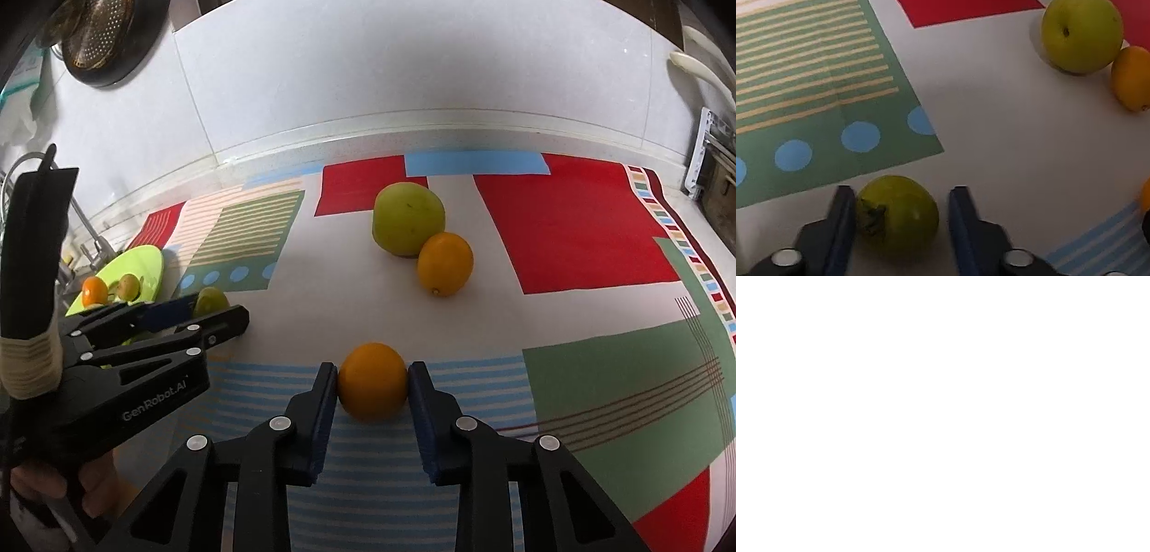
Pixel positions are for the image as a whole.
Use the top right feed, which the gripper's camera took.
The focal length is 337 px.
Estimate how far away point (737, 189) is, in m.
0.131
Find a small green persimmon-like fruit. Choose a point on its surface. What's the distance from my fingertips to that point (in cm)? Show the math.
Where the fingertips would meet: at (901, 197), depth ~ 13.1 cm
Small green persimmon-like fruit: at (898, 222), depth ~ 10.4 cm
Ahead = object depth - fingertip depth = 10.4 - 13.1 = -2.7 cm
Right of the fingertips ~ -0.1 cm
Down from the fingertips ~ 0.1 cm
Straight-line distance = sqrt(ahead**2 + right**2 + down**2) = sqrt((-2.7)**2 + (-0.1)**2 + 0.1**2) = 2.7 cm
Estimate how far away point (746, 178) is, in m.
0.135
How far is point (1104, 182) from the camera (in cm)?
13.7
